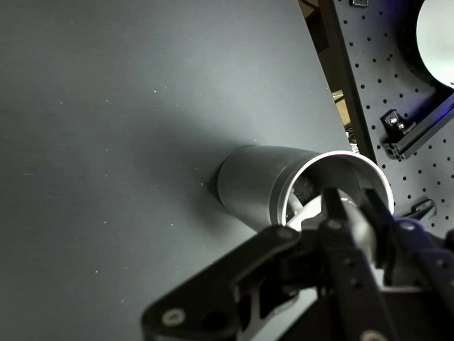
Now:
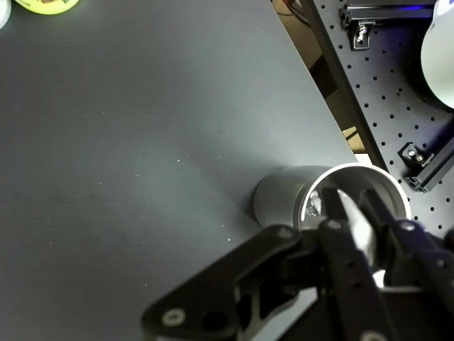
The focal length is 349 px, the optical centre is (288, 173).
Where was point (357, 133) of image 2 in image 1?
[343, 97]
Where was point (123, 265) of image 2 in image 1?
[81, 197]
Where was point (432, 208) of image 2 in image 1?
[404, 178]
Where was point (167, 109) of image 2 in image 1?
[148, 31]
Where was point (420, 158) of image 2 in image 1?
[401, 125]
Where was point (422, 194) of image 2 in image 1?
[397, 163]
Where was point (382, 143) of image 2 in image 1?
[367, 106]
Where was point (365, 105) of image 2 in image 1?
[356, 64]
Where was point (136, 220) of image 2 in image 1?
[100, 150]
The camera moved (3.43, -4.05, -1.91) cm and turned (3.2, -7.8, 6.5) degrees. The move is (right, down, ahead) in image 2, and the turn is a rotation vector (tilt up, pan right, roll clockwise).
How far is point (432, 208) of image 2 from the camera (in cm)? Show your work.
Same point in image 1: (404, 178)
Lens distortion: small
Corrected for the turn = (404, 178) rotated by (-3.2, 7.8, -6.5) degrees = (461, 182)
Disparity in x = 461 - 432 = 29 px
Pixels from centre = 461 - 288 = 173 px
Depth = (focal length * move right - pixels from centre * move ahead) / disparity = (349 * 3.43 - 173 * (-1.91)) / 29 = (1197.07 - (-330.43)) / 29 = 1527.5 / 29 = 52.7 cm
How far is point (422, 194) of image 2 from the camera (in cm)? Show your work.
Same point in image 1: (397, 163)
Lens distortion: small
Corrected for the turn = (397, 163) rotated by (-3.2, 7.8, -6.5) degrees = (451, 167)
Disparity in x = 451 - 422 = 29 px
Pixels from centre = 451 - 288 = 163 px
Depth = (focal length * move right - pixels from centre * move ahead) / disparity = (349 * 3.43 - 163 * (-1.91)) / 29 = (1197.07 - (-311.33)) / 29 = 1508.4 / 29 = 52.0 cm
